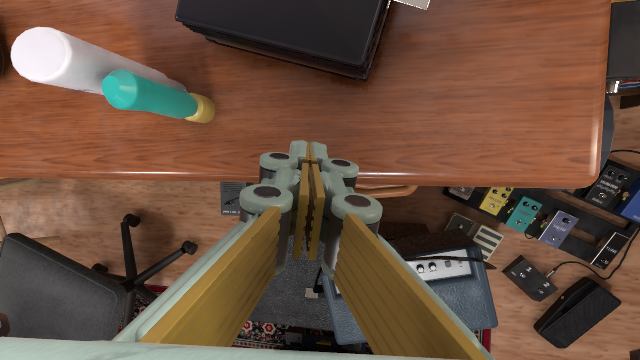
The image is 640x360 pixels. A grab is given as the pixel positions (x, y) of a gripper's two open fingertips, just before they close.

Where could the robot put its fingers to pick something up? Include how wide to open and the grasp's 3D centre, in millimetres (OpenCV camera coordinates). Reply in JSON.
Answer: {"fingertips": [[134, 122], [145, 64]], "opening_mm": 59, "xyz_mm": [-181, -86, 311]}

